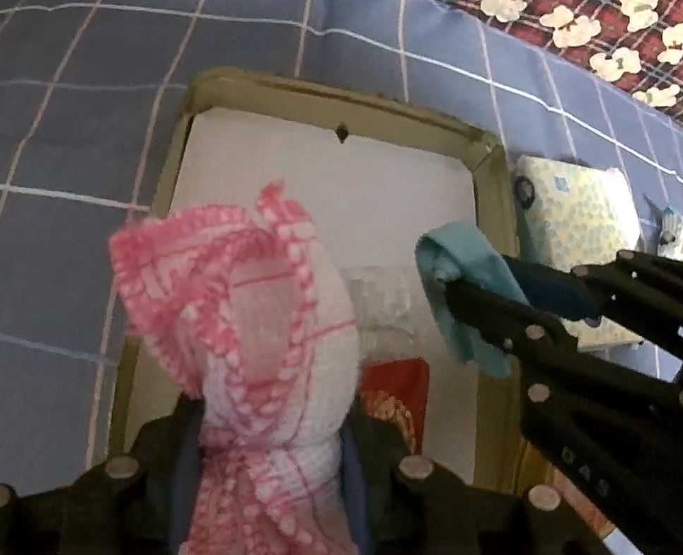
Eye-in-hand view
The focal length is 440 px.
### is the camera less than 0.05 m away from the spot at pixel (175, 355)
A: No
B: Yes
A

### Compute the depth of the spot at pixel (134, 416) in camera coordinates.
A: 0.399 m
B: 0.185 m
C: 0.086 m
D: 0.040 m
B

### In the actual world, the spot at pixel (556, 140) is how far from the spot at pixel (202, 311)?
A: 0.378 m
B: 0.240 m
A

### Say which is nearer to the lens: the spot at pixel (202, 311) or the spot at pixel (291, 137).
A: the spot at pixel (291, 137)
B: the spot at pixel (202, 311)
B

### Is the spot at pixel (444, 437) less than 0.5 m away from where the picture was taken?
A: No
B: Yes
B

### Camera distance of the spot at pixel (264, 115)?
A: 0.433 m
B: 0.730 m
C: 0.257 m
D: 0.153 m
C

